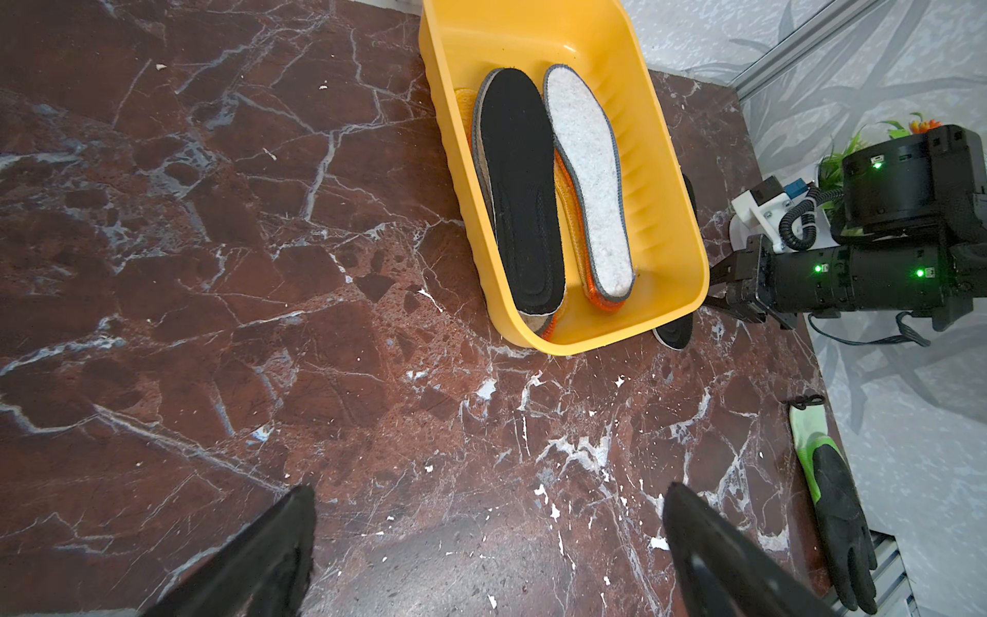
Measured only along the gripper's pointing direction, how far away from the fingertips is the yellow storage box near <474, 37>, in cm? Along the gripper's pointing direction, the yellow storage box near <474, 37> lies ahead of the fingertips by 39.9 centimetres.
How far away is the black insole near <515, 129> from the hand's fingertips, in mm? The Euclidean distance from the gripper fingertips to the black insole near <515, 129> is 323 millimetres.
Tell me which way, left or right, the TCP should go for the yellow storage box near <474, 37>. Compared with the jaws, the yellow storage box near <474, 37> is off to the left.
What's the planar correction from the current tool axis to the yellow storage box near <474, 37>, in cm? The in-plane displacement from the gripper axis to the yellow storage box near <474, 37> amounts to 1.8 centimetres left and 16.3 centimetres up.
